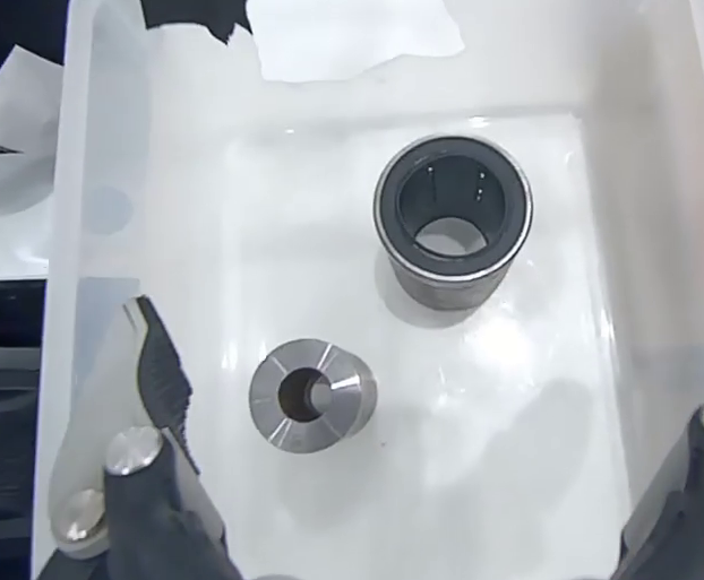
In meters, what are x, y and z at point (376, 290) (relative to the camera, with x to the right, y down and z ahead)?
(0.010, 0.000, 0.242)

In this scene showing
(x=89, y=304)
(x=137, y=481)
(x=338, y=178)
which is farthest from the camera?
(x=338, y=178)

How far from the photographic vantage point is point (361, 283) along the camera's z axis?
0.799 ft

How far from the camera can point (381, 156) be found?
25.1 cm

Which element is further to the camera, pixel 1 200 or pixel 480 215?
pixel 1 200

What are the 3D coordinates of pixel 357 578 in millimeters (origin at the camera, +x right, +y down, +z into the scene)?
(2, 115, 223)

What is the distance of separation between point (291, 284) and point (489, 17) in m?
0.14

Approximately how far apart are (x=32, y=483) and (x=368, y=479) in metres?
0.48

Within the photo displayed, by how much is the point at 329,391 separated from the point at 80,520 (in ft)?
0.36

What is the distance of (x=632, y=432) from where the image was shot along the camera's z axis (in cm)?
20.9

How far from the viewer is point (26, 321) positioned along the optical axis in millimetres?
595

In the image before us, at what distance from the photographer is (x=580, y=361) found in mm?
220

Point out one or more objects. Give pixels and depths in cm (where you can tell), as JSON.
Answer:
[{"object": "small metal ring", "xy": [314, 400]}, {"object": "black sleeve", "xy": [453, 231], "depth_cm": 23.8}]

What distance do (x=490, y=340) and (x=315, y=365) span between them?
8.0 centimetres

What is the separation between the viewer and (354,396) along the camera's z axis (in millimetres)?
186

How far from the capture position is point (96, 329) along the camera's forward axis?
6.63 inches

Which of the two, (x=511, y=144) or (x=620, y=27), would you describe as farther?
(x=511, y=144)

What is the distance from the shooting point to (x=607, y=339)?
0.22 metres
